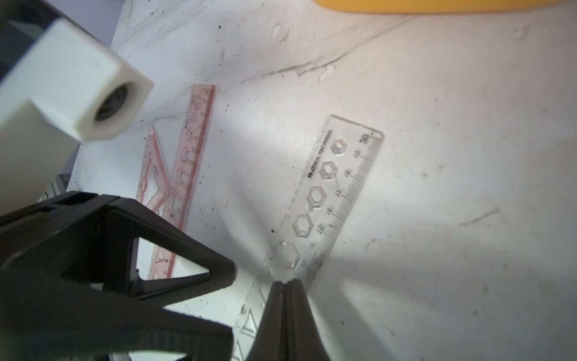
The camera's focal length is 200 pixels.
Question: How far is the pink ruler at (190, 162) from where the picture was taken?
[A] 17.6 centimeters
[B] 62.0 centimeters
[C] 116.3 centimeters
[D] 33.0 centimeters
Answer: [A] 17.6 centimeters

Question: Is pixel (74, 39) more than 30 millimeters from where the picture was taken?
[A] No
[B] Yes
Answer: [B] Yes

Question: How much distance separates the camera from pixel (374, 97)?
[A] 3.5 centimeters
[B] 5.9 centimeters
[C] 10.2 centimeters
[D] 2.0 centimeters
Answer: [C] 10.2 centimeters

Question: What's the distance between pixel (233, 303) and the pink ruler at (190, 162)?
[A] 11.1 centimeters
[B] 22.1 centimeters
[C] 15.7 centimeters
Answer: [A] 11.1 centimeters

